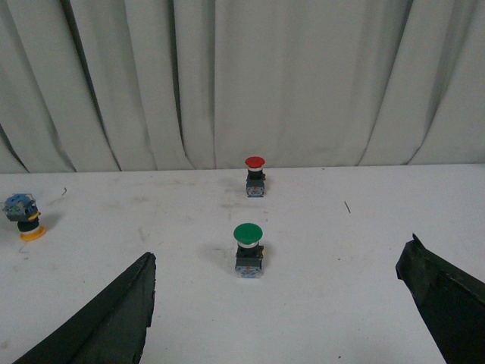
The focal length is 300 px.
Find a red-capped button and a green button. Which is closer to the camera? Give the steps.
Red-capped button: at (253, 162), depth ≈ 57.5 cm
Green button: at (248, 233), depth ≈ 39.4 cm
Comparison: 39.4 < 57.5
Answer: green button
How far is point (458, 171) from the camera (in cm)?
66.3
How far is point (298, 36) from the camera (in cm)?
52.9
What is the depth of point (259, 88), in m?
0.58
